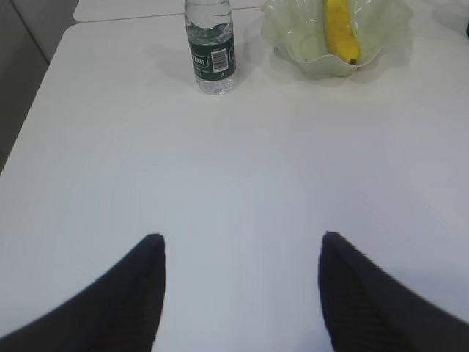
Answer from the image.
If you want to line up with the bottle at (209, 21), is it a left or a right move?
Left
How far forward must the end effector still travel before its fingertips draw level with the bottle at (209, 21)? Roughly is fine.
36 cm
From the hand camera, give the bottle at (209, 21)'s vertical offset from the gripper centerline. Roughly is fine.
Up 8 cm
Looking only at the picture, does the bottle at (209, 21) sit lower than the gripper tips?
No
